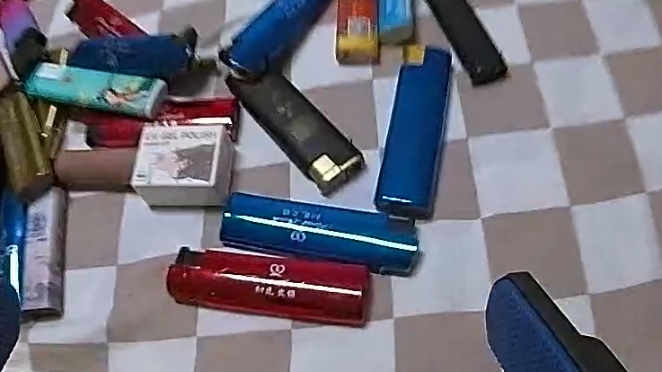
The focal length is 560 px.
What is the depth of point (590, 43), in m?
0.24
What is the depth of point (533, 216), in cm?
20.5
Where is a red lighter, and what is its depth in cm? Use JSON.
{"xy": [269, 286], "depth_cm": 20.8}
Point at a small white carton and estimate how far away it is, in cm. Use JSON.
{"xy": [187, 163], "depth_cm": 23.6}
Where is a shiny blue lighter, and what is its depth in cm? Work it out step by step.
Position in the image: (318, 229)
Edges: (221, 214), (419, 250)
Span in pixels = √((419 − 221)² + (250 − 214)²) = 201 px
Real span ≈ 8.2 cm
Distance = focal length × real span ÷ span in pixels = 560 × 8.2 ÷ 201 = 22.8 cm
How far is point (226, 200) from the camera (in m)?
0.24
